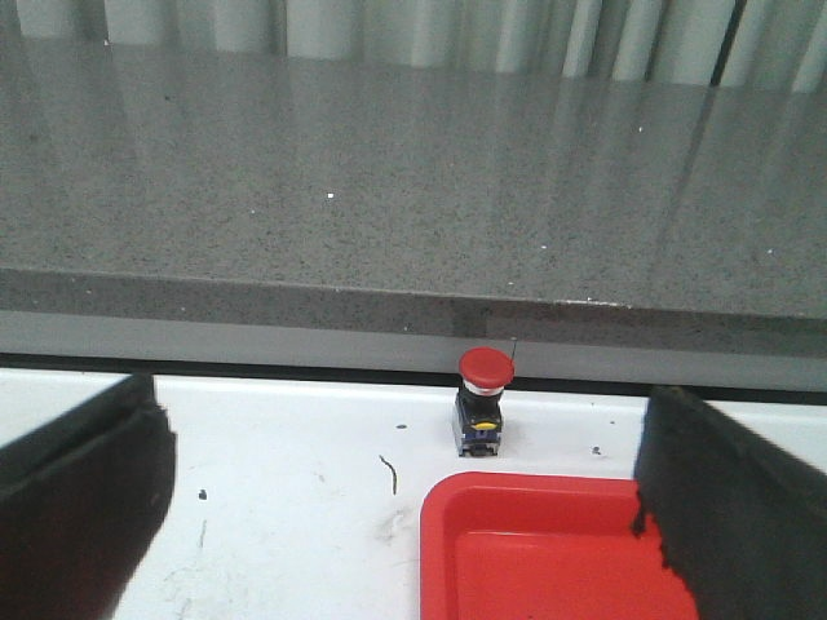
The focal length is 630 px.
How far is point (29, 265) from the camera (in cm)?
46.6
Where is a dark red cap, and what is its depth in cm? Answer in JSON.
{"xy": [486, 367], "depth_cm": 43.6}
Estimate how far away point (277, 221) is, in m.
0.547
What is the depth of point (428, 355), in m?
0.510
